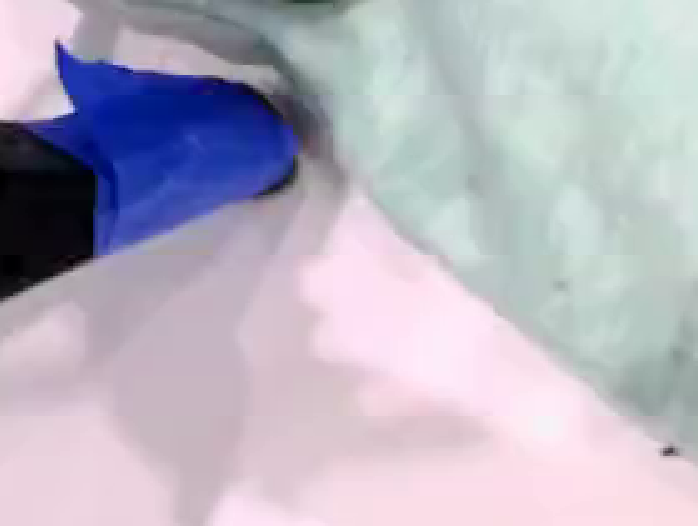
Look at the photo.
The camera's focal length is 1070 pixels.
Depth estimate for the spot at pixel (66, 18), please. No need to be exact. around 153 millimetres
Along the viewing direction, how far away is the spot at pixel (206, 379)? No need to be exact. around 142 millimetres
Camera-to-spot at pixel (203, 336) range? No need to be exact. around 142 millimetres
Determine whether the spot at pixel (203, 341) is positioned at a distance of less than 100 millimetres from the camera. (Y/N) N
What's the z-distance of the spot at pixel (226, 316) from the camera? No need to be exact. around 141 millimetres
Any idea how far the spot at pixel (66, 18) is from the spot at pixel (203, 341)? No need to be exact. around 55 millimetres
